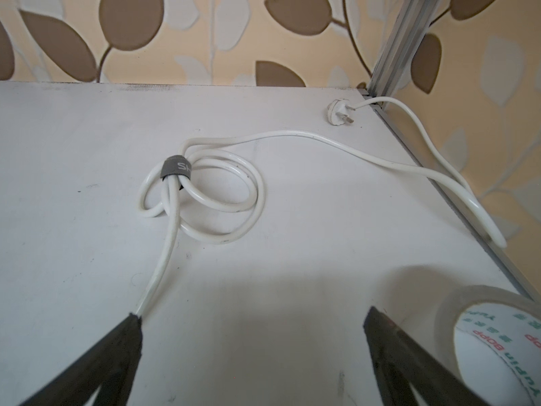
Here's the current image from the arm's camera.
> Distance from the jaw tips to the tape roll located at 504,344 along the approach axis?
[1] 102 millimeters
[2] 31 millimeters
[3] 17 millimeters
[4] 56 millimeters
2
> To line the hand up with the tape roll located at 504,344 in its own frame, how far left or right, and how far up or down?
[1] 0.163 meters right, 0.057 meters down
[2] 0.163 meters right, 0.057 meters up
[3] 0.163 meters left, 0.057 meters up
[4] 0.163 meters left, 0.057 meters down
1
